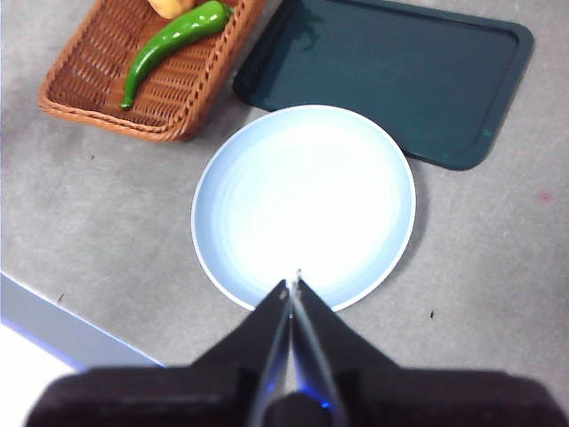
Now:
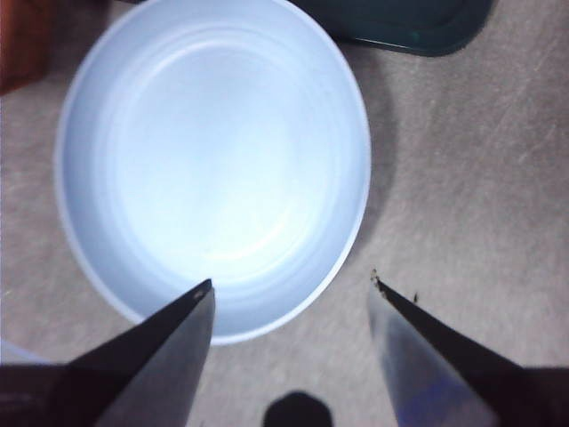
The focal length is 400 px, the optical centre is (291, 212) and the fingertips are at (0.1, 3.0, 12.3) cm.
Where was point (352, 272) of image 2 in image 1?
[389, 291]
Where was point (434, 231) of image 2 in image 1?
[447, 270]
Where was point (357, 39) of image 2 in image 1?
[409, 152]
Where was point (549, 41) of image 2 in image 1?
[521, 173]
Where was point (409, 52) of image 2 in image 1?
[440, 165]
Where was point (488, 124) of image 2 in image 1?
[485, 212]
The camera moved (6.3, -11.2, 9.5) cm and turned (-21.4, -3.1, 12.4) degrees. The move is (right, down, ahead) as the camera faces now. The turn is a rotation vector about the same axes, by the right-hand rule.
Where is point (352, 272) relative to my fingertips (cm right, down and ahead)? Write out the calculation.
Match in image 1: (389, 291)
Lens distortion: small
Without the rotation = (389, 291) rotated by (21.4, 3.1, -12.4) degrees = (412, 115)
Parallax in y = 115 − 272 = -157 px
Pixels from centre = 115 − 212 = -97 px
Depth = (focal length × move down − pixels from centre × move ahead) / parallax = (400 × (-11.2) − (-97) × 9.5) / (-157) = (-4480 − (-921.5)) / (-157) = -3558.5 / (-157) = 22.7 cm
Right of the camera = (x − centre x) × depth / focal length = (352 − 291) × 22.7 / 400 = 3.5 cm
Down from the camera = (y − centre y) × depth / focal length = (272 − 212) × 22.7 / 400 = 3.4 cm
From the fingertips = (right, down, depth) − fingertips = (3.5, 3.4, 22.7) − (0.1, 3.0, 12.3) = (3.4, 0.4, 10.4) cm
Between the fingers? no
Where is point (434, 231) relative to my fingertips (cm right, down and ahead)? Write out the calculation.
Match in image 1: (447, 270)
Lens distortion: small
Without the rotation = (447, 270) rotated by (21.4, 3.1, -12.4) degrees = (471, 79)
Parallax in y = 79 − 231 = -152 px
Pixels from centre = 79 − 212 = -133 px
Depth = (focal length × move down − pixels from centre × move ahead) / parallax = (400 × (-11.2) − (-133) × 9.5) / (-152) = (-4480 − (-1263.5)) / (-152) = -3216.5 / (-152) = 21.2 cm
Right of the camera = (x − centre x) × depth / focal length = (434 − 291) × 21.2 / 400 = 7.6 cm
Down from the camera = (y − centre y) × depth / focal length = (231 − 212) × 21.2 / 400 = 1.0 cm
From the fingertips = (right, down, depth) − fingertips = (7.6, 1.0, 21.2) − (0.1, 3.0, 12.3) = (7.5, -2.0, 8.9) cm
Between the fingers? no
